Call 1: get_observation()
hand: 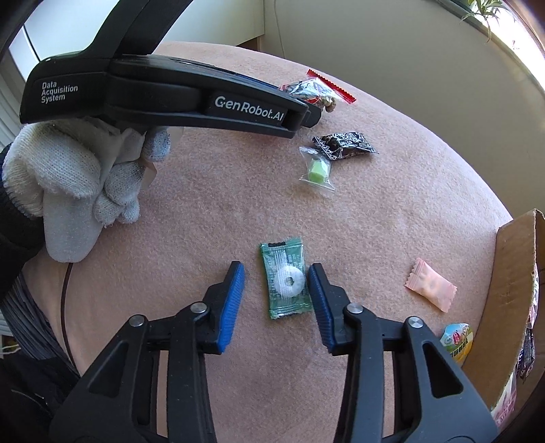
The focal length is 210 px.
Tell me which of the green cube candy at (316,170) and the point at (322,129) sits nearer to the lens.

green cube candy at (316,170)

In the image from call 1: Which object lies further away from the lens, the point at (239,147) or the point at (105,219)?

point at (239,147)

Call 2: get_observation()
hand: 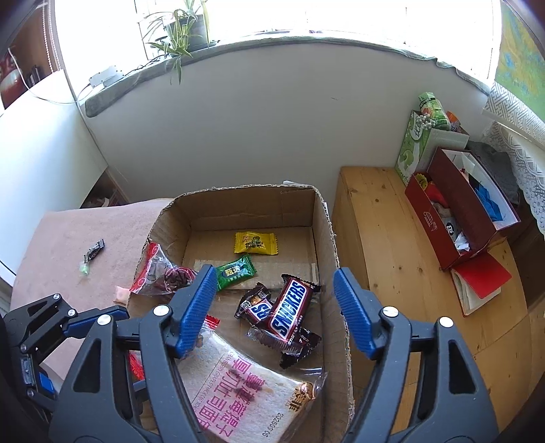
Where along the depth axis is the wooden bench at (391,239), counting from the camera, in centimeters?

51.2

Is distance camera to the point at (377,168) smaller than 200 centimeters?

yes

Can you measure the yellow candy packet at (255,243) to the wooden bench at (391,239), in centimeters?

44.8

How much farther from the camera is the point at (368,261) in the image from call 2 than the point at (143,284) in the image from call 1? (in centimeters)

36.6

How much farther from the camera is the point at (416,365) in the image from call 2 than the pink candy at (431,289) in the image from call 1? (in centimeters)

18.1

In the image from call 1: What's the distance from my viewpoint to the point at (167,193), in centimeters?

14.2

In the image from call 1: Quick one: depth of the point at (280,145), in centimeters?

15.6

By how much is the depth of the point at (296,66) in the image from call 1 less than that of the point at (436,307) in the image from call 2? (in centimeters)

16.3

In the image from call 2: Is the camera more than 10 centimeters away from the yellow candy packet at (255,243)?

yes

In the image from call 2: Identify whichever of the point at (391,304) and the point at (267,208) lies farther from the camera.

point at (391,304)

